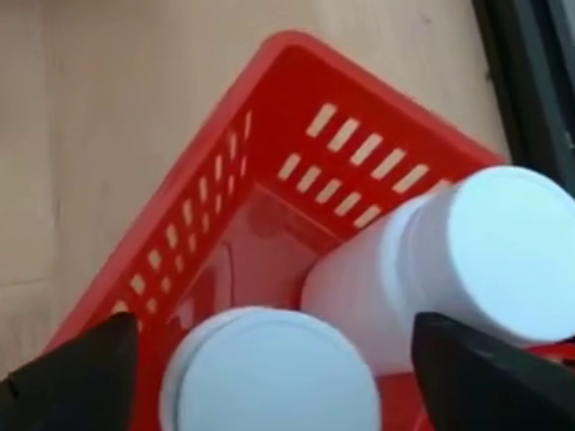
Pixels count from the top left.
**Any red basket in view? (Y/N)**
Y

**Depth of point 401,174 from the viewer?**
14.1 centimetres

